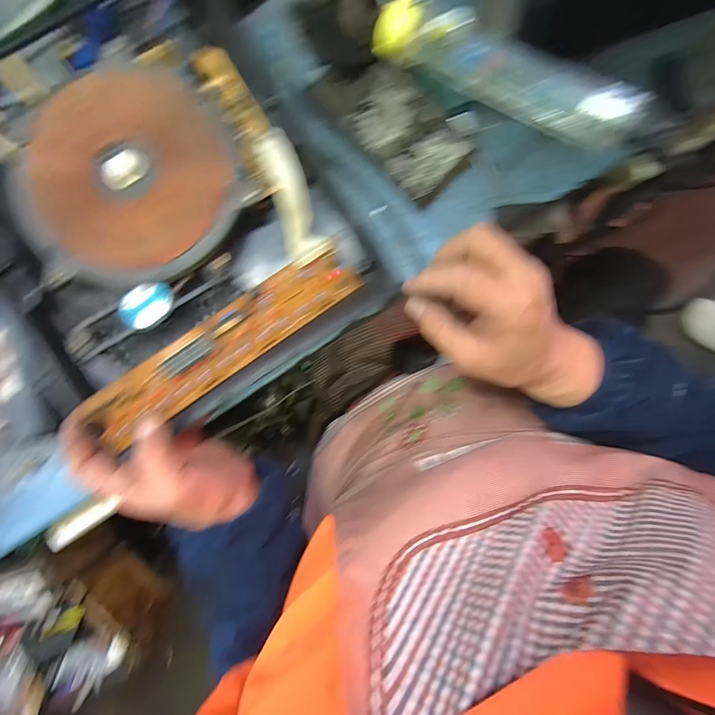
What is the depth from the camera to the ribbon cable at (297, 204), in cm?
28.3
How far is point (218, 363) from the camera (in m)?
0.289
